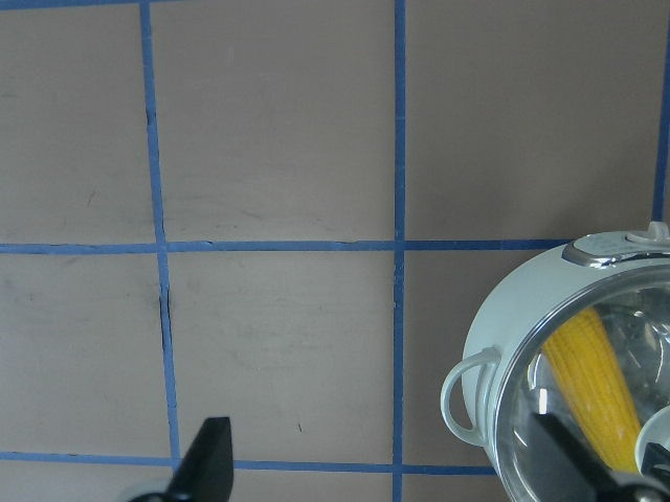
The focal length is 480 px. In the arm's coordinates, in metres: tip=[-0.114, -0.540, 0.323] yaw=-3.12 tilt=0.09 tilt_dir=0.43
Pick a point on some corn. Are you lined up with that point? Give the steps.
Corn: pixel (580, 355)
Going straight down, the gripper lands at: (376, 265)
Error right in the image ≈ 0.159 m
Error up in the image ≈ -0.055 m
Image right, in the arm's axes = (cos(yaw), sin(yaw)) = (cos(-3.12), sin(-3.12)) = (-1.000, -0.022)
Image up, in the arm's axes = (-sin(yaw), cos(yaw)) = (0.022, -1.000)
Move = error right * image right + error up * image up = 0.159 * (-1.000, -0.022) + (-0.055) * (0.022, -1.000) = (-0.160, 0.052) m
Goal = tip + move = (-0.114, -0.540) + (-0.160, 0.052) = (-0.274, -0.488) m
Distance to move = sqrt((-0.160)^2 + 0.052^2) = 0.168 m
Lined up (within 0.02 m)? 0.168 >= 0.02, so no
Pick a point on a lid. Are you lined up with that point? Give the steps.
Lid: pixel (584, 394)
Going straight down, the gripper lands at: (376, 265)
Error right in the image ≈ 0.166 m
Error up in the image ≈ -0.090 m
Image right, in the arm's axes = (cos(yaw), sin(yaw)) = (cos(-3.12), sin(-3.12)) = (-1.000, -0.022)
Image up, in the arm's axes = (-sin(yaw), cos(yaw)) = (0.022, -1.000)
Move = error right * image right + error up * image up = 0.166 * (-1.000, -0.022) + (-0.090) * (0.022, -1.000) = (-0.168, 0.086) m
Goal = tip + move = (-0.114, -0.540) + (-0.168, 0.086) = (-0.282, -0.454) m
Distance to move = sqrt((-0.168)^2 + 0.086^2) = 0.189 m
Lined up (within 0.02 m)? 0.189 >= 0.02, so no
